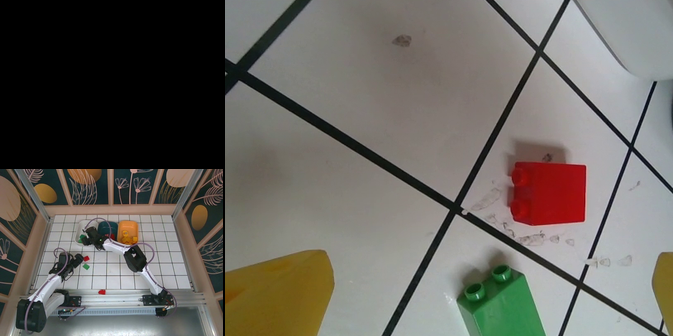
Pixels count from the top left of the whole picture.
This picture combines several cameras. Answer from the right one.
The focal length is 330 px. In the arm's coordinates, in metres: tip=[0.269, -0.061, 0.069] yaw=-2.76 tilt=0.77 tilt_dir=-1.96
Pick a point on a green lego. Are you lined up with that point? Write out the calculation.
Green lego: pixel (502, 310)
Where the gripper would land if lowered vertically: (414, 232)
Gap right in the picture ≈ 0.036 m
Gap up in the picture ≈ -0.037 m
Picture right, in the arm's axes = (cos(yaw), sin(yaw)) = (cos(-2.76), sin(-2.76)) = (-0.928, -0.372)
Picture up, in the arm's axes = (-sin(yaw), cos(yaw)) = (0.372, -0.928)
Move = gap right × picture right + gap up × picture up = 0.036 × (-0.928, -0.372) + (-0.037) × (0.372, -0.928) = (-0.047, 0.021) m
Target = tip + move = (0.269, -0.061) + (-0.047, 0.021) = (0.222, -0.040) m
Distance to move = √((-0.047)² + 0.021²) = 0.051 m
Lined up (within 0.02 m)? 0.051 ≥ 0.02, so no
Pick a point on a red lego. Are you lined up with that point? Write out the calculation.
Red lego: pixel (549, 193)
Where the gripper would land if lowered vertically: (414, 232)
Gap right in the picture ≈ 0.066 m
Gap up in the picture ≈ 0.016 m
Picture right, in the arm's axes = (cos(yaw), sin(yaw)) = (cos(-2.76), sin(-2.76)) = (-0.928, -0.372)
Picture up, in the arm's axes = (-sin(yaw), cos(yaw)) = (0.372, -0.928)
Move = gap right × picture right + gap up × picture up = 0.066 × (-0.928, -0.372) + 0.016 × (0.372, -0.928) = (-0.055, -0.039) m
Target = tip + move = (0.269, -0.061) + (-0.055, -0.039) = (0.214, -0.100) m
Distance to move = √((-0.055)² + (-0.039)²) = 0.067 m
Lined up (within 0.02 m)? 0.067 ≥ 0.02, so no
